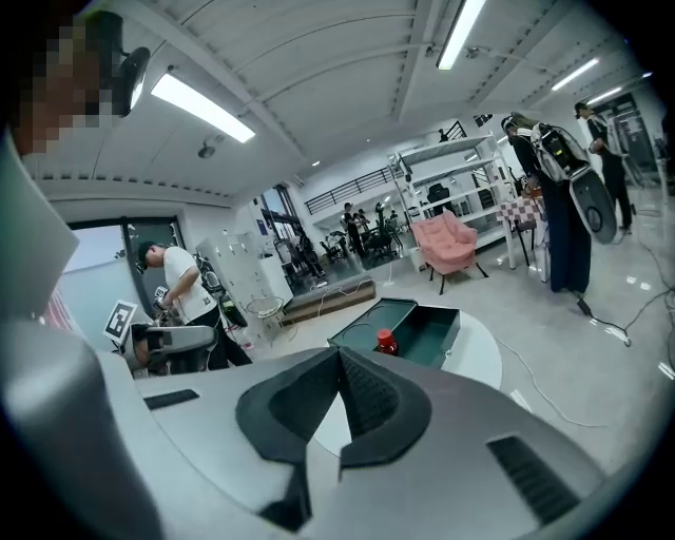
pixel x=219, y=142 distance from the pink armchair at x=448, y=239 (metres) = 3.39
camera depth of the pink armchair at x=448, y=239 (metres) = 1.86
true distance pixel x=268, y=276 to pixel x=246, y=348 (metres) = 1.45
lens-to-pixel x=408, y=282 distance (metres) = 2.45
